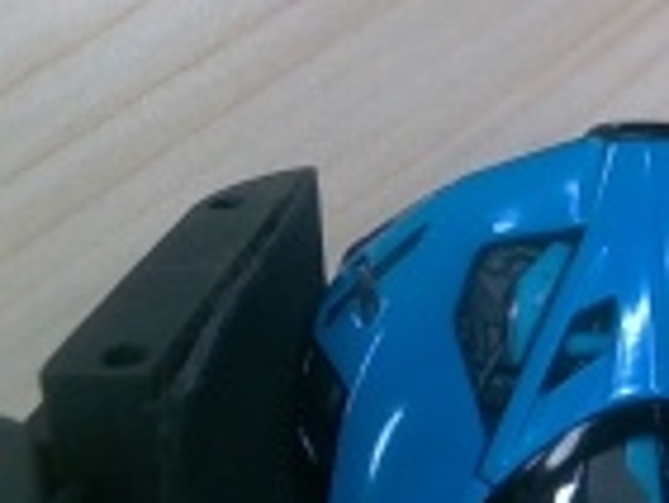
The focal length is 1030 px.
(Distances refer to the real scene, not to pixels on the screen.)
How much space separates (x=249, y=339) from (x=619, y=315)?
0.028 meters

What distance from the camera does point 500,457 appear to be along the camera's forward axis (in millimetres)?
75

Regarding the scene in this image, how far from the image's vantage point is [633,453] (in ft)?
0.239

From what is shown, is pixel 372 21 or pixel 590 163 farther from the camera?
pixel 372 21

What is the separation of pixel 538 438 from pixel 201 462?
0.077ft

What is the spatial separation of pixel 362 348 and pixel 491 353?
0.010 metres

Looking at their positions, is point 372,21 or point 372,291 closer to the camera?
point 372,291

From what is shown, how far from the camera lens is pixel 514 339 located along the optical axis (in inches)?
3.12

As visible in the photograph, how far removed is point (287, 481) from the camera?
0.089 metres

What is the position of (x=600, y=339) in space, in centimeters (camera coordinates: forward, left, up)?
(7.8, -2.1, -0.7)

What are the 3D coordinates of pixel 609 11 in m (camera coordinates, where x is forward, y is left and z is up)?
(0.158, -0.044, 0.038)

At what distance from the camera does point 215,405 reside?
7.5 centimetres

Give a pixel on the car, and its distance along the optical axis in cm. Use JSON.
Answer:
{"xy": [652, 434], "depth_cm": 7.3}

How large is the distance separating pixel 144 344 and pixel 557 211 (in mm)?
34

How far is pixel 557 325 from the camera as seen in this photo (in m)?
0.079

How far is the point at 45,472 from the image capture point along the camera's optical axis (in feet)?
0.233

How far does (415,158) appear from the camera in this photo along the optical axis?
150mm
